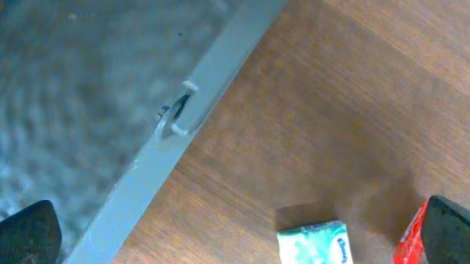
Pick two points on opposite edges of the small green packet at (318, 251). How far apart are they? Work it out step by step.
Real size ≈ 7.4 cm
Edge pixels: (281, 259), (349, 246)
Apparent size = sqrt((349 - 281)^2 + (259 - 246)^2) = 69 px
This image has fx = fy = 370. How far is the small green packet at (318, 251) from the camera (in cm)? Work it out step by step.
Depth = focal length * real size / apparent size = 370 * 7.4 / 69 = 39.7 cm
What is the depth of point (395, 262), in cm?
42.0
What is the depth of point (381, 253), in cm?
42.5
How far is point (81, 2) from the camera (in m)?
0.41
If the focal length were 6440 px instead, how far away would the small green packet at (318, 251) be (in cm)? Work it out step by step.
Depth = focal length * real size / apparent size = 6440 * 7.4 / 69 = 690.7 cm
